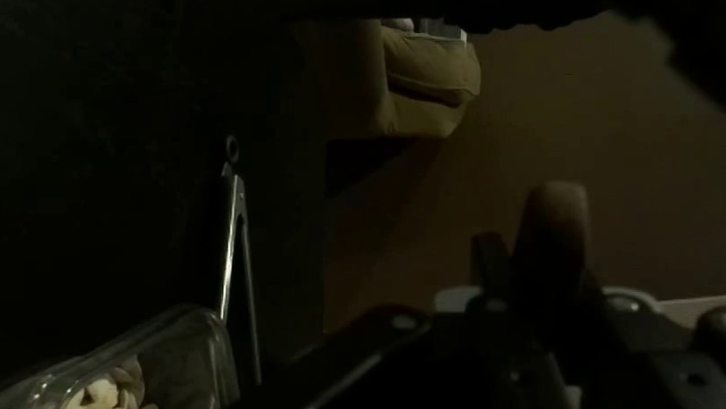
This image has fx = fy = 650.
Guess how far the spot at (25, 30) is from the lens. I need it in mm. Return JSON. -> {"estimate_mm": 339}
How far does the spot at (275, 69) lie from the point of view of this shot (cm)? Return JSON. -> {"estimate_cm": 64.6}
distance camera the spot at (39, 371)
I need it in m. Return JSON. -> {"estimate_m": 0.320}
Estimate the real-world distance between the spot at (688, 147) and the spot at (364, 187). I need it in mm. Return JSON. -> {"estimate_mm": 1081}
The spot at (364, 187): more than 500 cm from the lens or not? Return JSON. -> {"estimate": false}
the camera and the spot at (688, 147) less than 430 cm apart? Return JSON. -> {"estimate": true}
